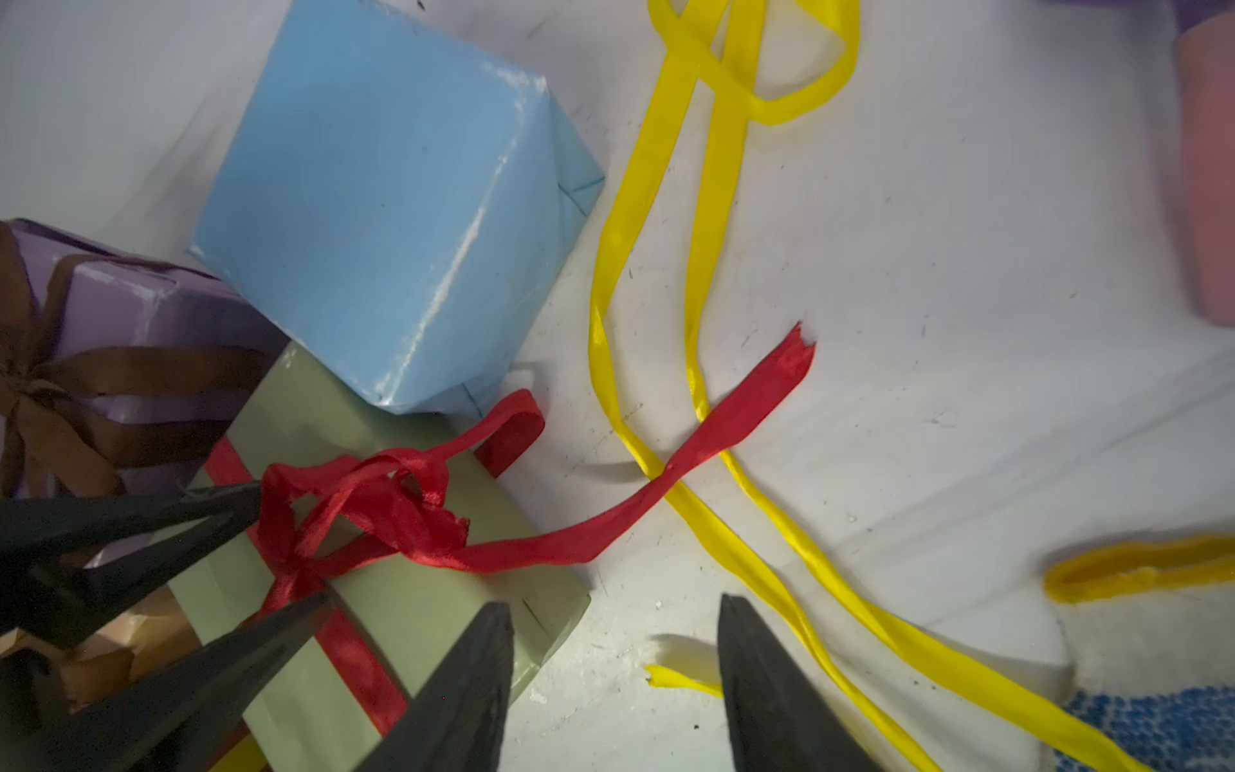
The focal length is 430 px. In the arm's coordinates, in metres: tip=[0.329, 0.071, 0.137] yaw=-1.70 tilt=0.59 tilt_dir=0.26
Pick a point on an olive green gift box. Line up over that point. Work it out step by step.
Olive green gift box: pixel (415, 601)
Where the gripper would land: (673, 508)
Gap right in the image: about -0.095 m
Gap up in the image: about -0.028 m
Image right, in the arm's axes = (cos(yaw), sin(yaw)) = (cos(-1.70), sin(-1.70)) = (-0.129, -0.992)
Image up, in the arm's axes = (-sin(yaw), cos(yaw)) = (0.992, -0.129)
Move = gap right * image right + gap up * image up = -0.095 * (-0.129, -0.992) + (-0.028) * (0.992, -0.129) = (-0.016, 0.098) m
New position = tip + move = (0.329, 0.071) + (-0.016, 0.098) = (0.313, 0.169) m
Distance to move = sqrt((-0.016)^2 + 0.098^2) = 0.099 m
Lined up to begin with (within 0.02 m)? 0.099 >= 0.02, so no
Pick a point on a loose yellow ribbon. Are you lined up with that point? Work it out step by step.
Loose yellow ribbon: pixel (705, 242)
Where the gripper would land: (673, 508)
Gap right in the image: about 0.017 m
Gap up in the image: about 0.120 m
Image right, in the arm's axes = (cos(yaw), sin(yaw)) = (cos(-1.70), sin(-1.70)) = (-0.129, -0.992)
Image up, in the arm's axes = (-sin(yaw), cos(yaw)) = (0.992, -0.129)
Move = gap right * image right + gap up * image up = 0.017 * (-0.129, -0.992) + 0.120 * (0.992, -0.129) = (0.117, -0.032) m
New position = tip + move = (0.329, 0.071) + (0.117, -0.032) = (0.446, 0.039) m
Distance to move = sqrt(0.117^2 + (-0.032)^2) = 0.121 m
Lined up (within 0.02 m)? 0.121 >= 0.02, so no
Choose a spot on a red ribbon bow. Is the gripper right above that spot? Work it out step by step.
Red ribbon bow: pixel (415, 507)
Where the gripper would land: (673, 508)
Gap right in the image: about -0.089 m
Gap up in the image: about 0.010 m
Image right, in the arm's axes = (cos(yaw), sin(yaw)) = (cos(-1.70), sin(-1.70)) = (-0.129, -0.992)
Image up, in the arm's axes = (-sin(yaw), cos(yaw)) = (0.992, -0.129)
Move = gap right * image right + gap up * image up = -0.089 * (-0.129, -0.992) + 0.010 * (0.992, -0.129) = (0.021, 0.087) m
New position = tip + move = (0.329, 0.071) + (0.021, 0.087) = (0.350, 0.158) m
Distance to move = sqrt(0.021^2 + 0.087^2) = 0.089 m
Lined up (within 0.02 m)? 0.089 >= 0.02, so no
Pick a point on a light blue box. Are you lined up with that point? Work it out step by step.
Light blue box: pixel (400, 199)
Where the gripper would land: (673, 508)
Gap right in the image: about -0.096 m
Gap up in the image: about 0.119 m
Image right, in the arm's axes = (cos(yaw), sin(yaw)) = (cos(-1.70), sin(-1.70)) = (-0.129, -0.992)
Image up, in the arm's axes = (-sin(yaw), cos(yaw)) = (0.992, -0.129)
Move = gap right * image right + gap up * image up = -0.096 * (-0.129, -0.992) + 0.119 * (0.992, -0.129) = (0.130, 0.080) m
New position = tip + move = (0.329, 0.071) + (0.130, 0.080) = (0.459, 0.151) m
Distance to move = sqrt(0.130^2 + 0.080^2) = 0.153 m
Lined up (within 0.02 m)? 0.153 >= 0.02, so no
